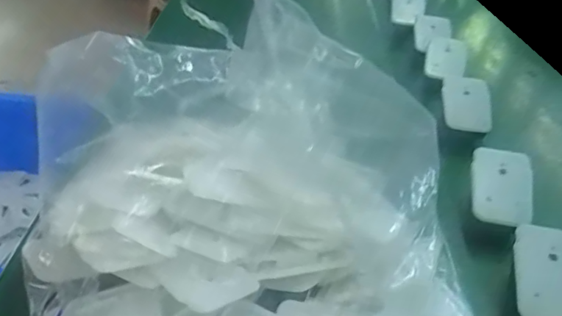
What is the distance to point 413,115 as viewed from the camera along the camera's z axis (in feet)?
1.049

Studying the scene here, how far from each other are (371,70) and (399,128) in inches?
2.36

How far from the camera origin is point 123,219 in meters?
0.333

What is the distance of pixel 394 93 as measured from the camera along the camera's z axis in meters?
0.305

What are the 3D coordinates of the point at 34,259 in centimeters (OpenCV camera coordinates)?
(-14.9, 6.1, 33.6)

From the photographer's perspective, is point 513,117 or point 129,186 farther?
point 513,117

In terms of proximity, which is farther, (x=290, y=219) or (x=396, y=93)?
(x=290, y=219)

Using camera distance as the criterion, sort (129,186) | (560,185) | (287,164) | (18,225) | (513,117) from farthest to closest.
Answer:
(18,225) > (513,117) > (560,185) > (287,164) > (129,186)

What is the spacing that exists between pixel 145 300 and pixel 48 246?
6.7 centimetres

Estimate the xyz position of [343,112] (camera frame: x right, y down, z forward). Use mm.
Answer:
(39, -28, 346)

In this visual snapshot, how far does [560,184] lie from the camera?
1.462 ft

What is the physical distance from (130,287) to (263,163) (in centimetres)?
11.6

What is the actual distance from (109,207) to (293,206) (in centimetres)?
11.1

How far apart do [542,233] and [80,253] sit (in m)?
0.279

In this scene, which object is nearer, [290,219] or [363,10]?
[290,219]

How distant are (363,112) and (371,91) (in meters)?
0.026

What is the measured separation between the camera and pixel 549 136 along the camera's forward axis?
0.518 m

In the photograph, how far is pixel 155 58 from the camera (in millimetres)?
300

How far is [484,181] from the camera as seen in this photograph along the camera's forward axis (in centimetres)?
40.3

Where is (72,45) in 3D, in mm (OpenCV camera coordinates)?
(-96, -52, 258)

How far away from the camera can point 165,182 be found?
0.347 m

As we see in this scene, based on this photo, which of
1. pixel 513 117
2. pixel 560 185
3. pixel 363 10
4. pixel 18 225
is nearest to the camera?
pixel 560 185

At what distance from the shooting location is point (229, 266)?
1.047 feet
